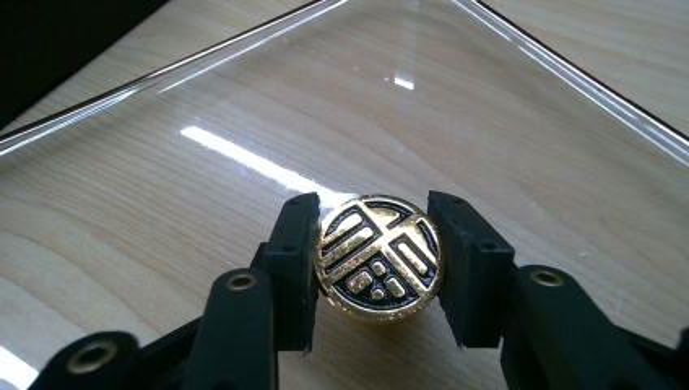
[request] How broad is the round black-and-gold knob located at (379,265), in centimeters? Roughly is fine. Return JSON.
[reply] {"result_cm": 3}
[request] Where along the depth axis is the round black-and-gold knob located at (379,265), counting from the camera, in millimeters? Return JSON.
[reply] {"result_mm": 73}
